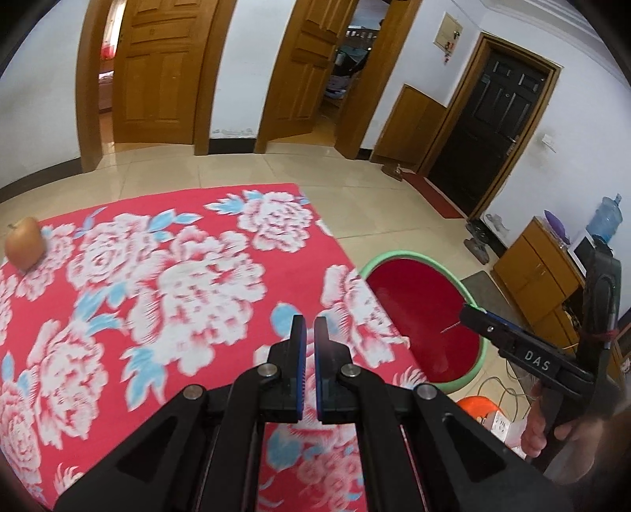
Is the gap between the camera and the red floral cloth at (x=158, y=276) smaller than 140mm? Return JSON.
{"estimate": false}
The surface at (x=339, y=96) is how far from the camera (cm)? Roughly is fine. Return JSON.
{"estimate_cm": 290}
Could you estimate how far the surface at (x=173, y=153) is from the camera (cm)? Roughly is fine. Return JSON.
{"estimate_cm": 140}
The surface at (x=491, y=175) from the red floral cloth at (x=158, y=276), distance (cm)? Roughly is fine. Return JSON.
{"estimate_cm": 266}
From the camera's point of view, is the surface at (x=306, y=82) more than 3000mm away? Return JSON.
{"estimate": false}
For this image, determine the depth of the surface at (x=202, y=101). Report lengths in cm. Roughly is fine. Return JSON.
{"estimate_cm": 119}
